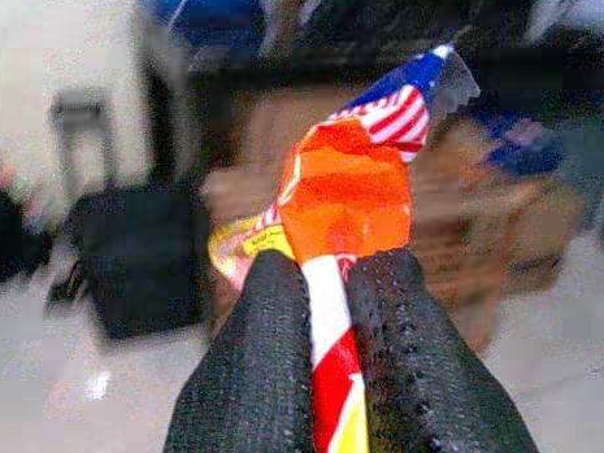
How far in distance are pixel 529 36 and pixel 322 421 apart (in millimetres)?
1288

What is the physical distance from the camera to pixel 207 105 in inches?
38.25

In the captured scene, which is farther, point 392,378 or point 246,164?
point 246,164

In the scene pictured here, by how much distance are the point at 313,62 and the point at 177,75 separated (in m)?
0.255

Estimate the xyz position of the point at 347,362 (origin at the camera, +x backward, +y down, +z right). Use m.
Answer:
(-0.072, 0.019, 0.006)

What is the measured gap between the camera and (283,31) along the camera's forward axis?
43.40 inches

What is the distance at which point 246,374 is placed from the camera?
6.2 centimetres

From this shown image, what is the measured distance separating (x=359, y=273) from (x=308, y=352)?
2.1cm

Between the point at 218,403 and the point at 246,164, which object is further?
the point at 246,164

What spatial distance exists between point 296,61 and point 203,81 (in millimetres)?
179

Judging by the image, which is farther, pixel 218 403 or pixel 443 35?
pixel 443 35

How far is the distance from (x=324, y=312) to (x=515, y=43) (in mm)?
1228

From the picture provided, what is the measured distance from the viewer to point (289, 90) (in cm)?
102.4

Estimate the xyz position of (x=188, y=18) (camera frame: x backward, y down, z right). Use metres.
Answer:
(-1.180, -0.468, -0.256)

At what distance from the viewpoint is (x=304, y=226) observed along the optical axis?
104 millimetres

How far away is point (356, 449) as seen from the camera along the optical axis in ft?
0.217

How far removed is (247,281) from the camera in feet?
0.271

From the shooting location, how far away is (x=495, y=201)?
97.2cm

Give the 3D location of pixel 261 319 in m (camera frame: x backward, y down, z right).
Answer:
(-0.070, 0.012, -0.005)

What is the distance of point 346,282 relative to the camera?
85 mm

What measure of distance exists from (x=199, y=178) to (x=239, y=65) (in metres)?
0.227
